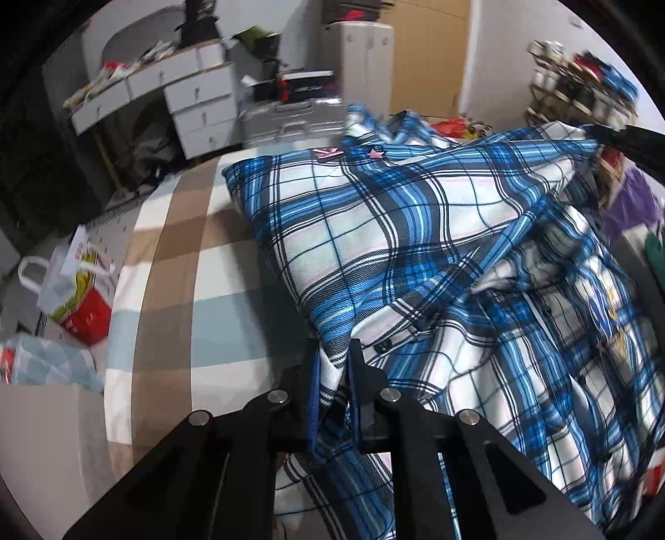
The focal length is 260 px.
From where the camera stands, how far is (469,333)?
0.17m

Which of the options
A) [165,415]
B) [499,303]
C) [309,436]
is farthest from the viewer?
[499,303]

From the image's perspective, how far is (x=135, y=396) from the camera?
0.442ft

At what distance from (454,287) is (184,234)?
248 millimetres

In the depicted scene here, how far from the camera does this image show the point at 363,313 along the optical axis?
12.2cm

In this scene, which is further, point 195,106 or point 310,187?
point 195,106

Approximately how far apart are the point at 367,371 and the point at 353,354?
0.042 ft

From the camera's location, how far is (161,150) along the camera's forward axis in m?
1.00

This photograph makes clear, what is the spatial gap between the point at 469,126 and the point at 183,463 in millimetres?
1837

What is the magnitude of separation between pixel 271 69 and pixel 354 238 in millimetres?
1518

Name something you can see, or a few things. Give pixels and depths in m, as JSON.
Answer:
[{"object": "blue plaid shirt", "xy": [374, 233], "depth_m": 0.127}, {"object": "checked bedspread", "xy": [175, 266], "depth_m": 0.205}]

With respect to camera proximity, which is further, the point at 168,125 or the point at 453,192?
the point at 168,125

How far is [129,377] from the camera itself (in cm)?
14.1

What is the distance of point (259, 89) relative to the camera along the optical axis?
862mm

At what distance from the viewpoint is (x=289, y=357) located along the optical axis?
0.528 ft

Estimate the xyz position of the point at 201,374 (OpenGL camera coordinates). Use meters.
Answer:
(-0.090, -0.061, -0.151)

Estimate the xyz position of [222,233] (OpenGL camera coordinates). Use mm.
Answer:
(-106, 50, -228)

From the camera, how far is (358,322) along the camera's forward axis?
120mm
